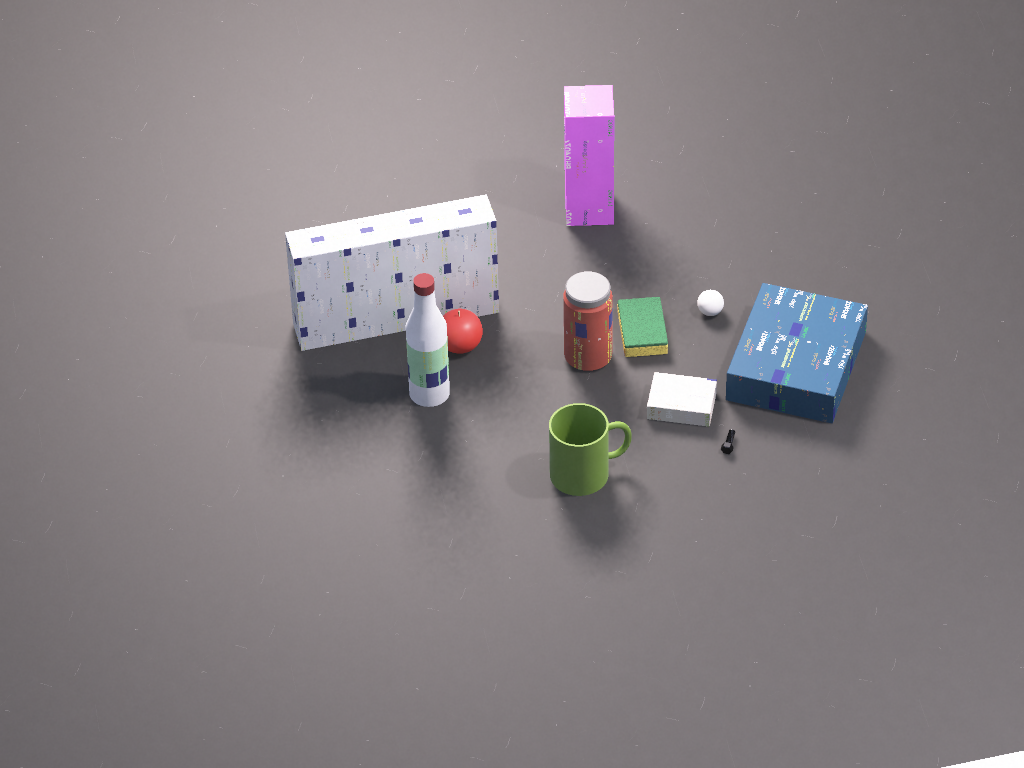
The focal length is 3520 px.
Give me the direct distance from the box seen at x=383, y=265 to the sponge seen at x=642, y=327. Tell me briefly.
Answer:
About 0.40 m apart.
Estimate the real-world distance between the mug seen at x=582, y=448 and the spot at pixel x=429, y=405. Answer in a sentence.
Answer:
That's roughly 0.30 m.
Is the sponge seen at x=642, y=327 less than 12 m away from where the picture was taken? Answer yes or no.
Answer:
Yes.
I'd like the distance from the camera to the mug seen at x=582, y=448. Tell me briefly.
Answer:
Depth: 5.01 m.
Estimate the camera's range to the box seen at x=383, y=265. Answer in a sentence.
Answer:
I'd say 5.21 m.
